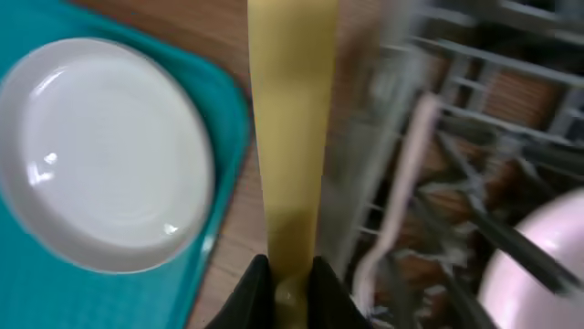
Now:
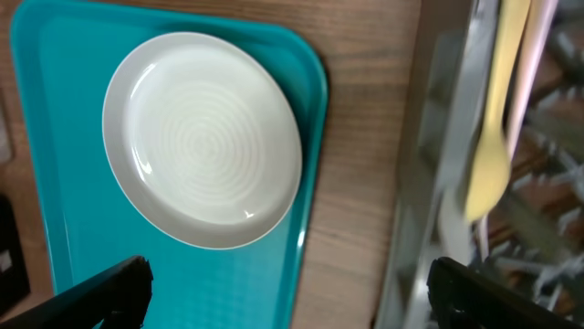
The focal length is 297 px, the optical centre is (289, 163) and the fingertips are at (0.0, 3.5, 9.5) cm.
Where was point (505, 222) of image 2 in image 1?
[385, 288]
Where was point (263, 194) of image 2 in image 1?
[174, 213]
